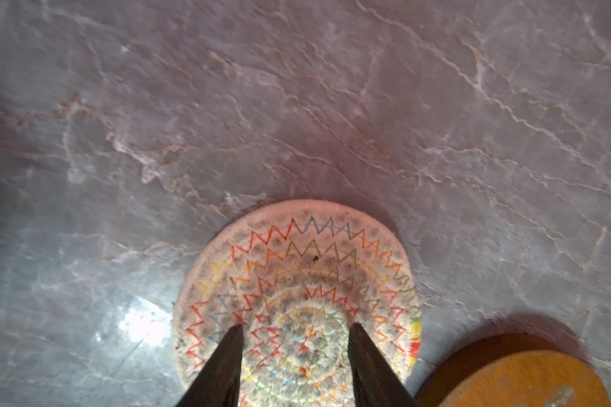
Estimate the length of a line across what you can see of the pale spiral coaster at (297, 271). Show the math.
Physical span ≈ 10.3 cm
Opposite edges: (174, 307), (420, 307)
Span in pixels = 420 - 174 = 246 px
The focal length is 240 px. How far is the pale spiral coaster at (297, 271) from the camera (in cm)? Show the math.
Depth = focal length * physical span / span in pixels = 240 * 10.3 / 246 = 10.0 cm
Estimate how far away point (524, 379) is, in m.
0.110
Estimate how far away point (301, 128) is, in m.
0.095
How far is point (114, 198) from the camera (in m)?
0.091
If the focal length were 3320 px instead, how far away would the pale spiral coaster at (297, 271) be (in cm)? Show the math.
Depth = focal length * physical span / span in pixels = 3320 * 10.3 / 246 = 139.0 cm
